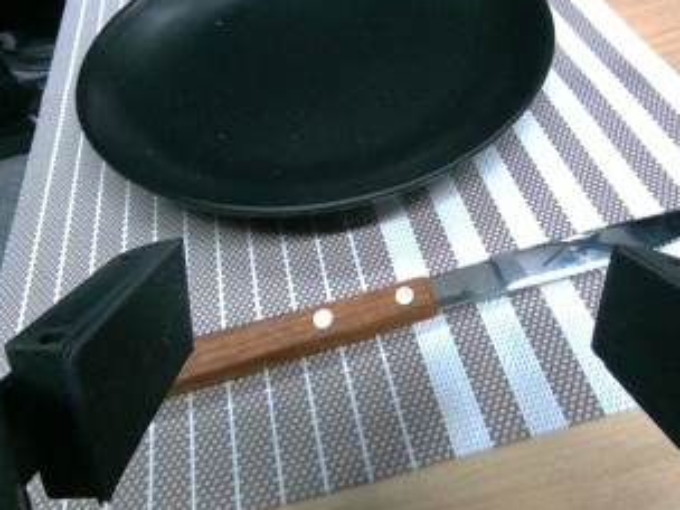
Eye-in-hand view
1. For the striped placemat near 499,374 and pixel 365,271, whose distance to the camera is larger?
pixel 365,271
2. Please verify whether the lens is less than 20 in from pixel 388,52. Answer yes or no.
yes
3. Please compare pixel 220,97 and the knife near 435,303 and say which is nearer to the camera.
the knife near 435,303
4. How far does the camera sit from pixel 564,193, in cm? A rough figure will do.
18 cm
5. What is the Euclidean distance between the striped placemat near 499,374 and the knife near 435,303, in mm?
29 mm
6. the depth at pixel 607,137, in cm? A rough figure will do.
20 cm
